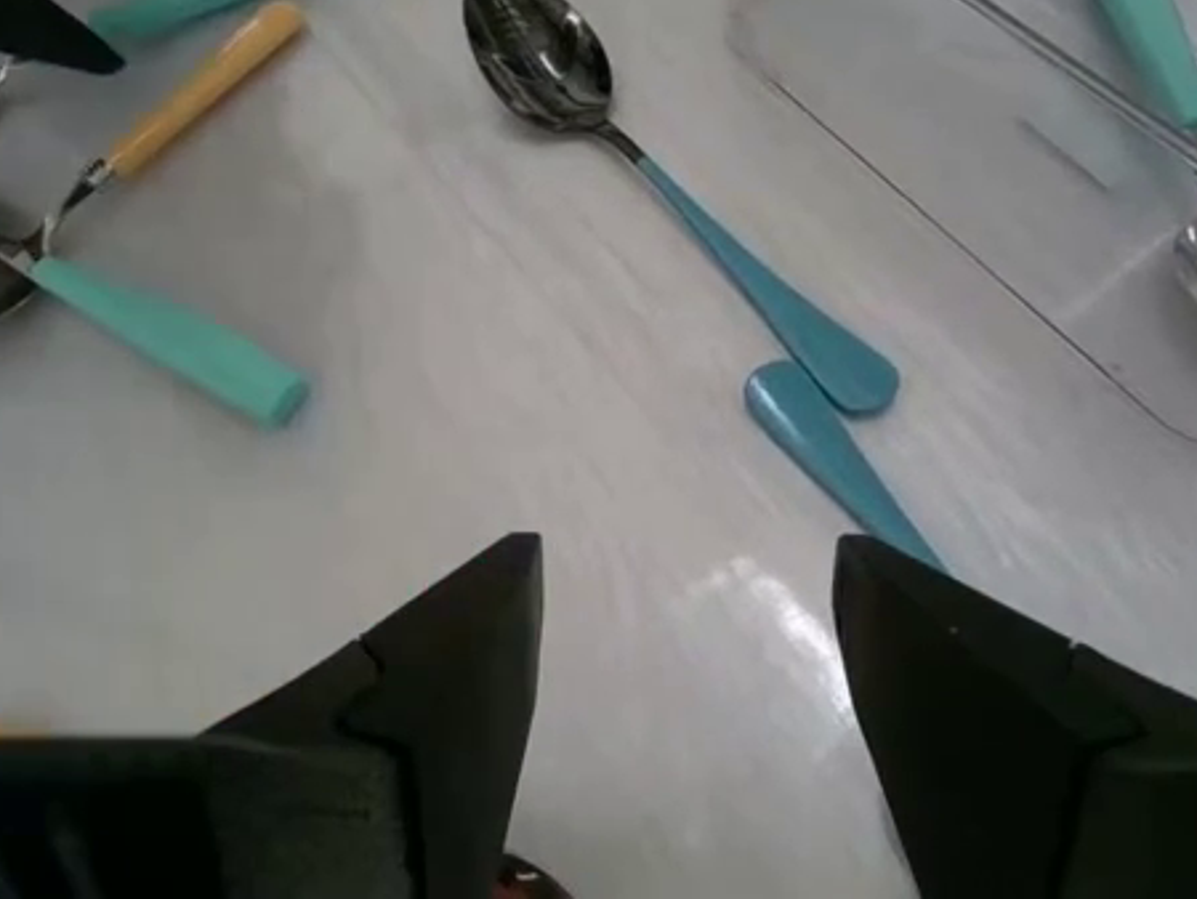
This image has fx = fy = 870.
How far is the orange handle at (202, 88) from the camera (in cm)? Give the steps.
Physical span ≈ 9.5 cm
Opposite edges: (111, 170), (294, 7)
Span in pixels = √((294 - 111)² + (170 - 7)²) = 245 px
Distance = focal length × physical span / span in pixels = 870 × 9.5 / 245 = 33.7 cm
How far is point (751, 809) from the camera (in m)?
0.205
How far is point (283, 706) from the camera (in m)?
0.064
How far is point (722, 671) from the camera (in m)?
0.219
